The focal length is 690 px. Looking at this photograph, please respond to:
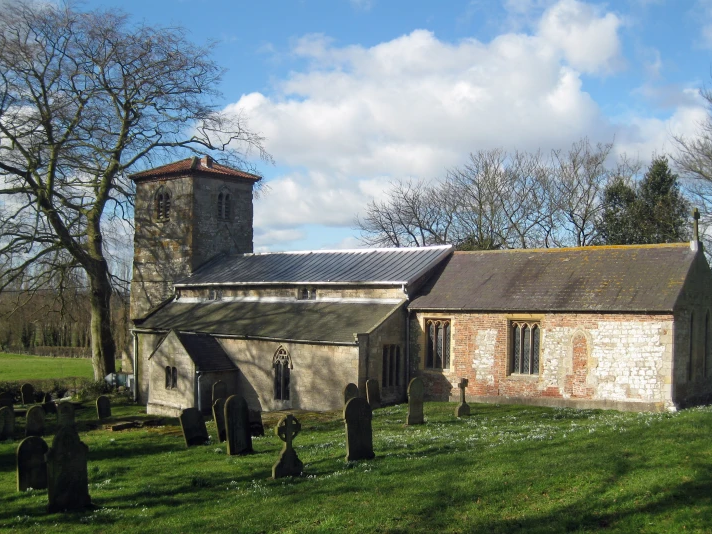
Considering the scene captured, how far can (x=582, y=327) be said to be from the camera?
2158cm

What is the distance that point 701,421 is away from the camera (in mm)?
14767

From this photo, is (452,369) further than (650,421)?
Yes

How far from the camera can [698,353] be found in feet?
75.4

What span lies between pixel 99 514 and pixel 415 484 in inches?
202

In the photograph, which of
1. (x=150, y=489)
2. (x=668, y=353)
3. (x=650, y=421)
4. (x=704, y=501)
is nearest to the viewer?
(x=704, y=501)

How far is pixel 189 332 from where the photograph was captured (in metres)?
29.3

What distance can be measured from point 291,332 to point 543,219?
2656cm

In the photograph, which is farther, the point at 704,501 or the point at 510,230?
the point at 510,230

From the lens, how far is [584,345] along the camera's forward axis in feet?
70.7

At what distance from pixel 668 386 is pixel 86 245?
88.7ft

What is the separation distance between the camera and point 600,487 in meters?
10.3

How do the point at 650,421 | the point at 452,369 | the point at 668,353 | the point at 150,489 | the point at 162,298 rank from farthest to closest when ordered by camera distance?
the point at 162,298 → the point at 452,369 → the point at 668,353 → the point at 650,421 → the point at 150,489

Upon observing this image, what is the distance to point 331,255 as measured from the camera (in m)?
31.2

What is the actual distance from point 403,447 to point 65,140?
21.5 m

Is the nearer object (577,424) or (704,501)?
(704,501)

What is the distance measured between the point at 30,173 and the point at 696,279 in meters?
26.7

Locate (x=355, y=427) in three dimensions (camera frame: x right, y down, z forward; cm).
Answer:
(-1, 318, 1361)

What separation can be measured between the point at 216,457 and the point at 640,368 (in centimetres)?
1292

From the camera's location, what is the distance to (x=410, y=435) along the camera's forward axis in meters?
16.6

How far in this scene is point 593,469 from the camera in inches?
437

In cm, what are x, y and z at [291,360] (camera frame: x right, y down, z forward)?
(-240, 348, 2556)

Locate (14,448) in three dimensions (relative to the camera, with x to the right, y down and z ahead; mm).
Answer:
(-9054, 4814, 18317)
